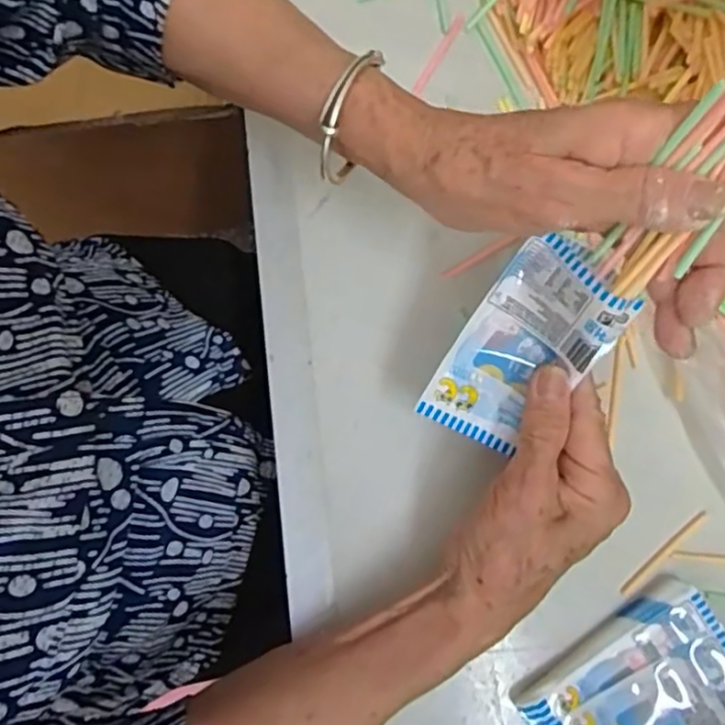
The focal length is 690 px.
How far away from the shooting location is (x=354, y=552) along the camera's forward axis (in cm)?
37.9

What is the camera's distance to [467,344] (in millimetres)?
320

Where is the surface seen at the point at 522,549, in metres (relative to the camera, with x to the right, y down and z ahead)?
(0.068, 0.080, 0.293)

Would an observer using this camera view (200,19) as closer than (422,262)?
Yes

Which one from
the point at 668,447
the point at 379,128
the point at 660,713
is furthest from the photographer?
the point at 668,447

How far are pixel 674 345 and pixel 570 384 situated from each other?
1.86 inches

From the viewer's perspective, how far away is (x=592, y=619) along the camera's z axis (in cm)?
36.6

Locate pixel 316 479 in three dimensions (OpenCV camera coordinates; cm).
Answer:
(-2.6, 6.5, 38.1)

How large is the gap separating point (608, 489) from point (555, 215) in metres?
0.13

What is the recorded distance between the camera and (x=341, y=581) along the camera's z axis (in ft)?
1.22

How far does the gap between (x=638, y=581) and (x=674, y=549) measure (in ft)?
0.09

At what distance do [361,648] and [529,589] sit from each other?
0.08 meters

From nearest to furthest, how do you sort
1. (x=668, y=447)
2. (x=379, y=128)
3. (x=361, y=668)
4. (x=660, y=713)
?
1. (x=379, y=128)
2. (x=361, y=668)
3. (x=660, y=713)
4. (x=668, y=447)

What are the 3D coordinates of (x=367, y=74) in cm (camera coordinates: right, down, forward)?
(0.2, -11.8, 28.2)

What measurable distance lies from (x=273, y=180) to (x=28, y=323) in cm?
16.0

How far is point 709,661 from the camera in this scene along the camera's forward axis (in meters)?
0.35

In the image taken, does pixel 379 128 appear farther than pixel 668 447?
No

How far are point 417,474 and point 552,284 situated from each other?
14.6 cm

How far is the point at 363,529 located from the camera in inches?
15.09

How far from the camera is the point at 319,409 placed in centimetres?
38.5

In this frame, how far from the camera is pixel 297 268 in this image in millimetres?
398

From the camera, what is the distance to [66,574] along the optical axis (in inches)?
11.35

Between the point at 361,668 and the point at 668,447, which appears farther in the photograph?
the point at 668,447
